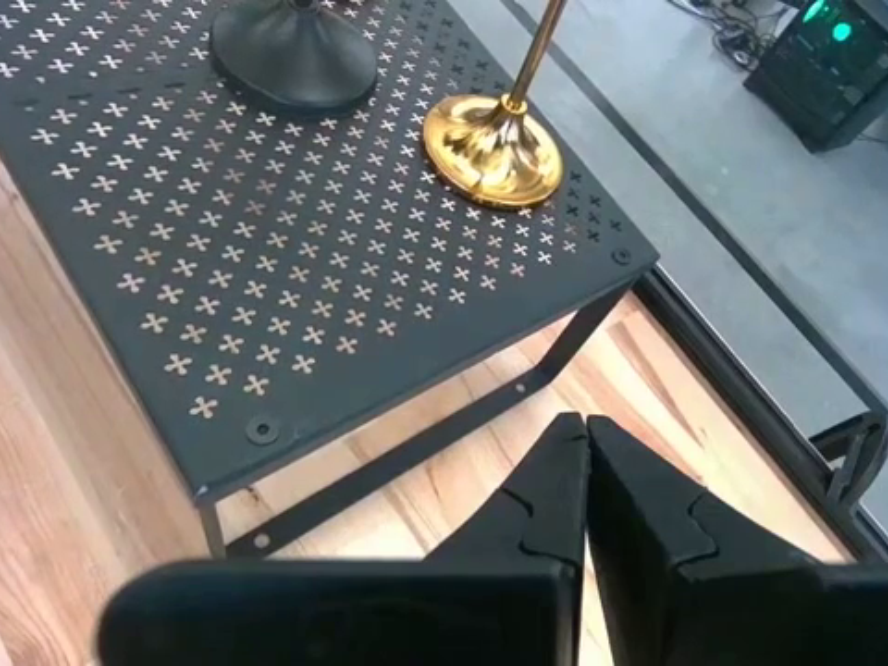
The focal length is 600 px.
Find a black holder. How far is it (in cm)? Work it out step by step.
Location: (291, 54)
Opposite edges: (211, 58), (374, 58)
Apparent size = 374 - 211 = 163 px
True size ~ 6.4 cm
Depth = focal length * true size / apparent size = 600 * 6.4 / 163 = 23.6 cm
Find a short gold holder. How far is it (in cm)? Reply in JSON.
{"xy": [493, 148], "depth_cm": 25.2}
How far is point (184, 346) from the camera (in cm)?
17.6
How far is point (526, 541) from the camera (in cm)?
6.2
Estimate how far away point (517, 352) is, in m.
0.390
